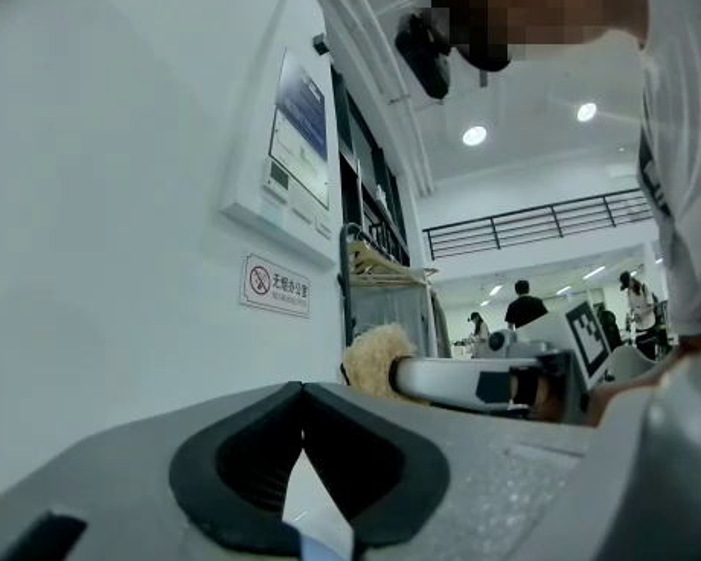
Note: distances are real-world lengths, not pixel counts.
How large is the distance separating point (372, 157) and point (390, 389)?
14.157 feet

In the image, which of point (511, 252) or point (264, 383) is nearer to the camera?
point (264, 383)

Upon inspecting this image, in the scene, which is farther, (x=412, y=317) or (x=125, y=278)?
(x=412, y=317)

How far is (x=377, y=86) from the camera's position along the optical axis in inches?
118.47

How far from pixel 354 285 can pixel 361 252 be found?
205 mm

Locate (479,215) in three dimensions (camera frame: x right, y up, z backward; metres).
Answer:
(2.876, 1.380, -4.861)

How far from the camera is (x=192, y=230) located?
1.074 feet

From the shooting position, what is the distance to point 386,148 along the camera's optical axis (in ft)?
13.14

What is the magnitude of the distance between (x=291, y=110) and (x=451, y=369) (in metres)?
0.80

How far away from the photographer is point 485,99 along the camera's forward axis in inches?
139.10

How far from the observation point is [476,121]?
157.90 inches

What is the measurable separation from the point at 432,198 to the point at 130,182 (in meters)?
5.94

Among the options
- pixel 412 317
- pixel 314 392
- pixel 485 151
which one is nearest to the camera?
pixel 314 392

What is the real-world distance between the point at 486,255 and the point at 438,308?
14.167 ft

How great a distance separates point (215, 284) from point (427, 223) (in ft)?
17.98

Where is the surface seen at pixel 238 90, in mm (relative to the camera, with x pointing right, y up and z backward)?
(-272, 510, -452)

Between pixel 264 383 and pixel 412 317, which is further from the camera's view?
pixel 412 317

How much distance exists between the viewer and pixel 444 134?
4.37 m

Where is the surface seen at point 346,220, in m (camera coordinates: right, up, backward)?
(-0.024, 0.521, -1.969)

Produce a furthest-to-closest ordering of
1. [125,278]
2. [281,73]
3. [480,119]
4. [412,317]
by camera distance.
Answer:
[480,119] > [412,317] > [281,73] > [125,278]

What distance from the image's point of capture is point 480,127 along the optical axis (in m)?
4.05

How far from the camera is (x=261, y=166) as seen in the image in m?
0.46

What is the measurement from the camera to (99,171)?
0.18 metres
